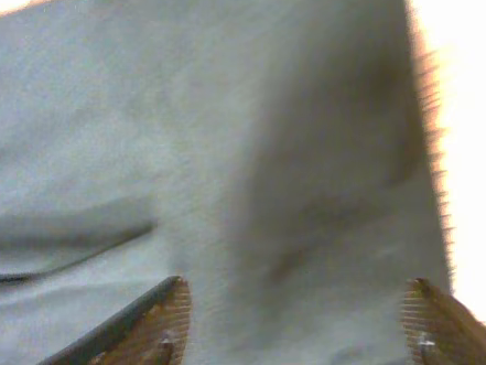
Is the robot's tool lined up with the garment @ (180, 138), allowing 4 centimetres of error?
No.
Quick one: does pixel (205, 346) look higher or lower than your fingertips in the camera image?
Lower.
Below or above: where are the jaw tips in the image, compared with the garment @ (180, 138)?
Below.
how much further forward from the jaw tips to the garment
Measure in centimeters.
About 7.4 centimetres.
